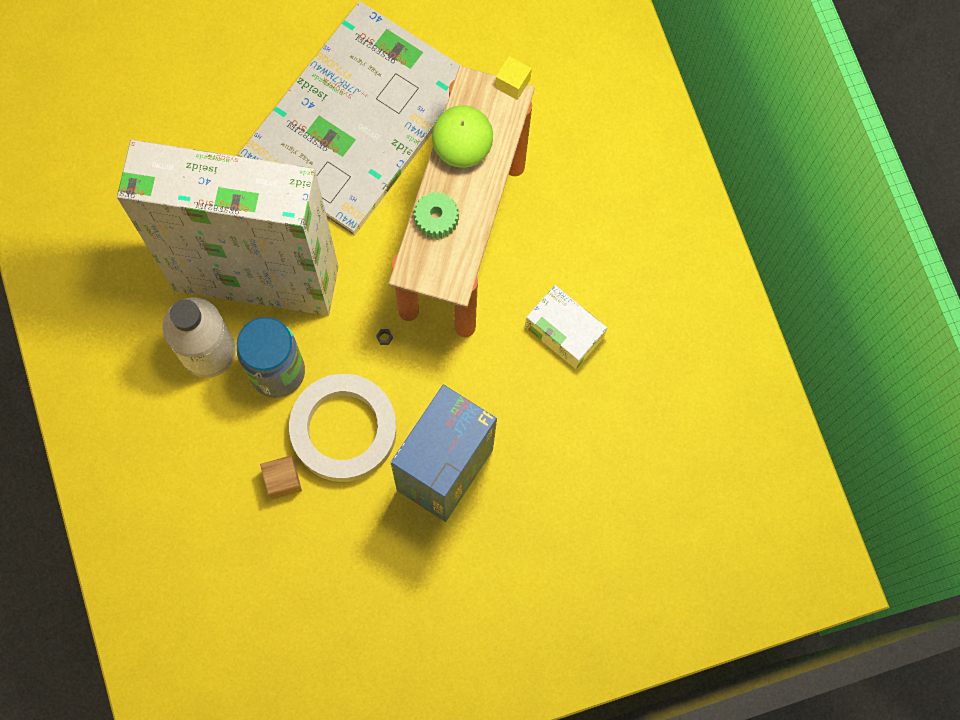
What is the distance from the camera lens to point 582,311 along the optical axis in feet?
5.175

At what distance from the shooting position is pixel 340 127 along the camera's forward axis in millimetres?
1652

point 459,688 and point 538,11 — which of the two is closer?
point 459,688

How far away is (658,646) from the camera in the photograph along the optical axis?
1.525m

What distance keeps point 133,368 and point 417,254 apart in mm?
365

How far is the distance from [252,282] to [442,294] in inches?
8.74

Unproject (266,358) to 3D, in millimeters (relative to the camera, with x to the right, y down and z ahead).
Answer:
(-218, -2, 1478)

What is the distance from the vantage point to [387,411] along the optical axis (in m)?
1.561

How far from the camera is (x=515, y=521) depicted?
5.107ft

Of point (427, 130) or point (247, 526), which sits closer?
point (247, 526)

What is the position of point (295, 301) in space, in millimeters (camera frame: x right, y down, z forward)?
(-201, -64, 1578)

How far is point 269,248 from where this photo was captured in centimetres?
141.3

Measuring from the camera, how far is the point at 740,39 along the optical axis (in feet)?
5.523

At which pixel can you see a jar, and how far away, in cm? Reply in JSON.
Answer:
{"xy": [270, 357], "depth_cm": 147.9}

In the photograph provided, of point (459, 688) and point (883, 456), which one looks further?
point (883, 456)

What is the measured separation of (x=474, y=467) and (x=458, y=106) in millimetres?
368

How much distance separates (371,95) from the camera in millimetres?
1662

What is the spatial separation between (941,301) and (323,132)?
0.706m
